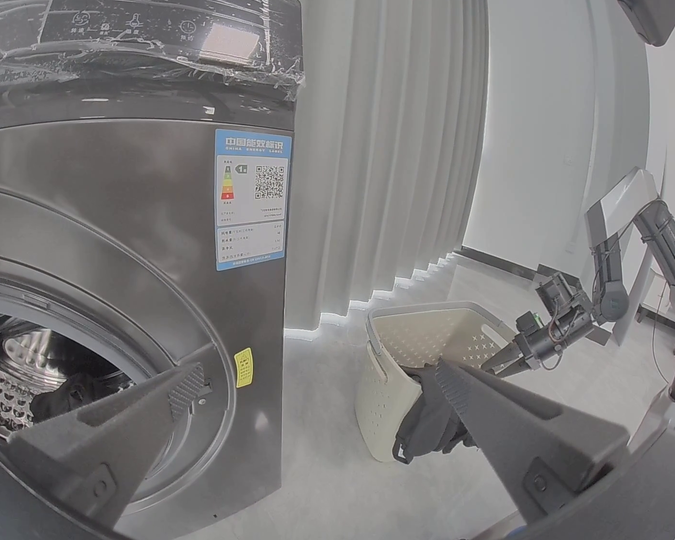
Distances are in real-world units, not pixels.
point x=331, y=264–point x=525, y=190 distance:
189.0 centimeters.
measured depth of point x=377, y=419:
55.3 centimeters.
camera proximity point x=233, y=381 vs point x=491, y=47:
Point x=233, y=381.
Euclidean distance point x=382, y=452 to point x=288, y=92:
73.6 centimeters.
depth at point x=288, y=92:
16.1 centimeters.
